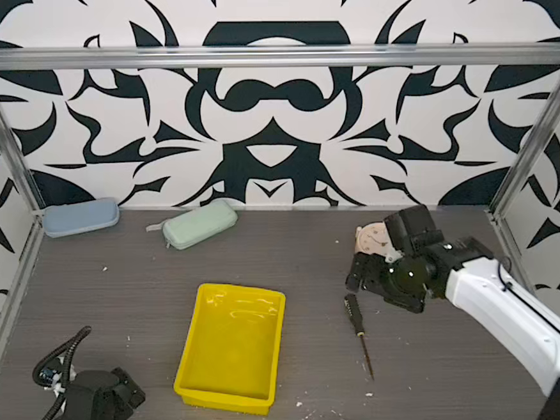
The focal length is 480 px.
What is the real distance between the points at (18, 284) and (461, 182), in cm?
112.4
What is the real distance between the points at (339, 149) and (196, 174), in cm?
35.4
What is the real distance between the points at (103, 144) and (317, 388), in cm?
73.1
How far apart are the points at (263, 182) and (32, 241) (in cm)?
61.3
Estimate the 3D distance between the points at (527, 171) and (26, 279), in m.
1.217
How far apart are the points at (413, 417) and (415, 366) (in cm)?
9.7
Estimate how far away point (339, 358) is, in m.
0.969
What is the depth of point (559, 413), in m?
0.467
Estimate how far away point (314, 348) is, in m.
0.970
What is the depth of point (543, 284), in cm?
110.6
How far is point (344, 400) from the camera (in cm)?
91.5
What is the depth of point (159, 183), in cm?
122.4
